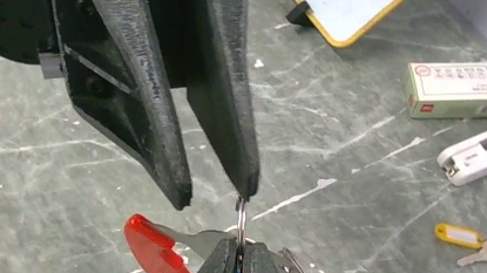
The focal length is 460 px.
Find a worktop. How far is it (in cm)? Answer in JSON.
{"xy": [19, 80], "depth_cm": 53.6}
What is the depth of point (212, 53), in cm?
16.3
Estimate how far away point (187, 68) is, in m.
0.191
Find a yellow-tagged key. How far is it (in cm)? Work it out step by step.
Pixel: (468, 244)
Endpoints: (434, 229), (484, 242)
Apparent size = sqrt((484 - 434)^2 + (242 - 229)^2) = 52 px
Actual size ≈ 5.0 cm
Depth = focal length * actual size / apparent size = 460 * 5.0 / 52 = 44.2 cm
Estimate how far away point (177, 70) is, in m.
0.193
